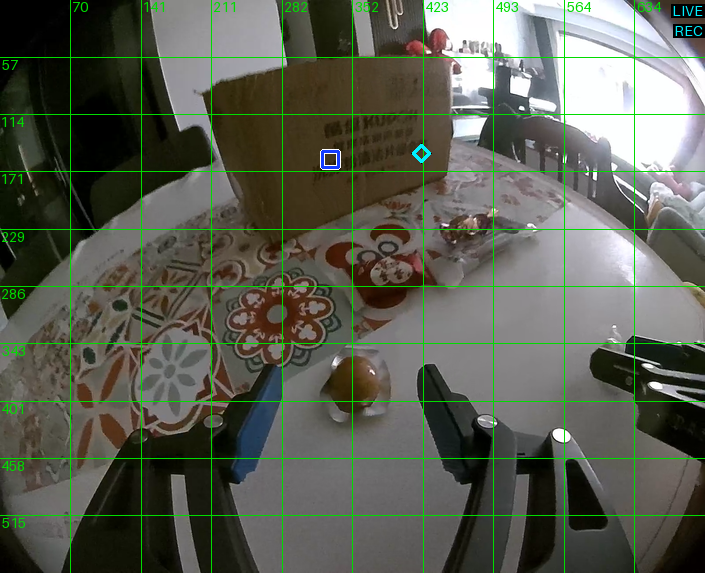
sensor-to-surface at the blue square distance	20 centimeters.
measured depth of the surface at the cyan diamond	25 centimeters.
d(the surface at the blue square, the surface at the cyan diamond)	11 centimeters.
